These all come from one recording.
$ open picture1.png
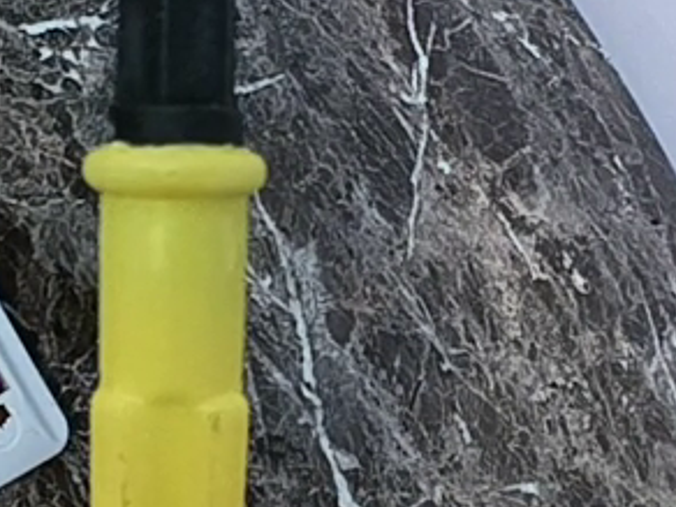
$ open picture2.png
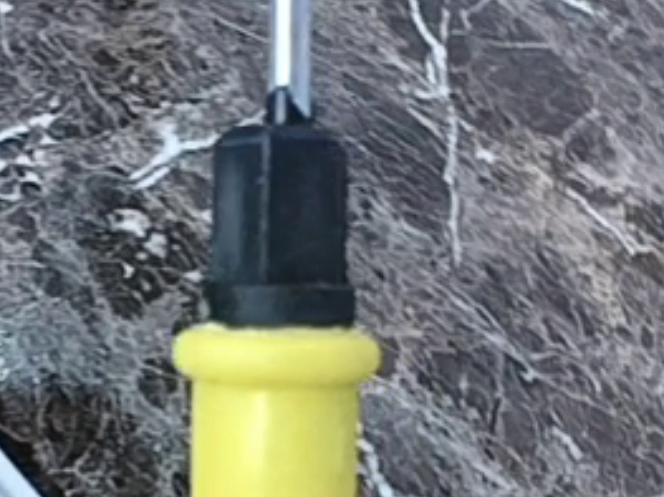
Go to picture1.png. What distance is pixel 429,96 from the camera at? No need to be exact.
17 in
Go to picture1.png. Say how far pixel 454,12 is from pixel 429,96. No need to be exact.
3 in
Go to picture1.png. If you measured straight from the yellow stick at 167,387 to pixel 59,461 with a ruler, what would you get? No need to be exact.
8 in
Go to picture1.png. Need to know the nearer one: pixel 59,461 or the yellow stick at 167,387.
the yellow stick at 167,387
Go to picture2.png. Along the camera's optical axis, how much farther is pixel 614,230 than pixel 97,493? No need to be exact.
4 in
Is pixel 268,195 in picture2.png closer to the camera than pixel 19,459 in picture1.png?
yes
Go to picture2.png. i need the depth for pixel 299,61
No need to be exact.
4 in
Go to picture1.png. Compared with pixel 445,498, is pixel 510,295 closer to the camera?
no
